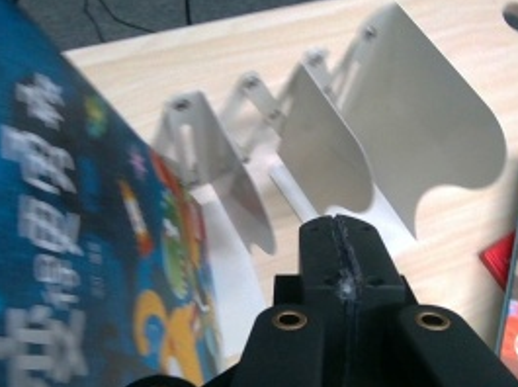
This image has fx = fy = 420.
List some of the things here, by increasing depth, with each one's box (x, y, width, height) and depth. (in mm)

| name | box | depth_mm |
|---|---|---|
| white metal bookend | [154, 92, 122, 162] | 294 |
| red object | [479, 233, 37, 56] | 409 |

